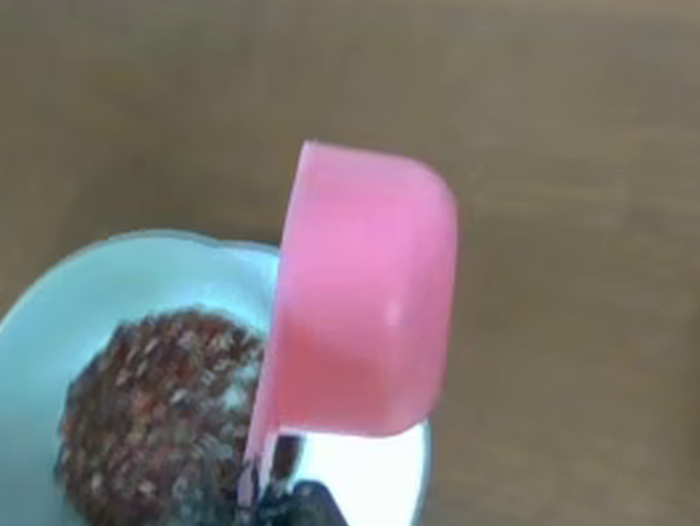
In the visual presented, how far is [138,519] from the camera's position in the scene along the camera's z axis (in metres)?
0.297

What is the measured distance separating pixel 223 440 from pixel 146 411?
0.104 feet

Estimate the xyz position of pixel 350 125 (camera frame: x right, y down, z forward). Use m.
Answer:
(-0.001, -0.064, 0.396)

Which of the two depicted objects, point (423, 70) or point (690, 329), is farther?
point (423, 70)

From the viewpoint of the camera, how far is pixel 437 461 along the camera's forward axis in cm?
33.8

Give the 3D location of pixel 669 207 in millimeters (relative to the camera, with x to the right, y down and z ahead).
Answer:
(128, -23, 358)

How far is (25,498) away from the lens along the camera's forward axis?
28.5 centimetres

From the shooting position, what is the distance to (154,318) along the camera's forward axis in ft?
1.062

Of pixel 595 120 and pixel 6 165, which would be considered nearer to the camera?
pixel 595 120

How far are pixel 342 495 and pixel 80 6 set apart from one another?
0.303m

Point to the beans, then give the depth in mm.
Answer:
(159,429), 307 mm

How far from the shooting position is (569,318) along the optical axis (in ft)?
1.145

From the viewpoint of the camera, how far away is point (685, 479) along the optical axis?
0.322 meters

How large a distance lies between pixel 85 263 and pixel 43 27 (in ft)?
0.697

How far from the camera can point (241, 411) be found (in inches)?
11.99

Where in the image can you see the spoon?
[363, 289]

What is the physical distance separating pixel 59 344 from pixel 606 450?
0.205 meters

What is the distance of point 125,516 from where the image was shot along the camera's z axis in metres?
0.299

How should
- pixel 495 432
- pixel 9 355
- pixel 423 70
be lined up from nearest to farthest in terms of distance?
1. pixel 9 355
2. pixel 495 432
3. pixel 423 70
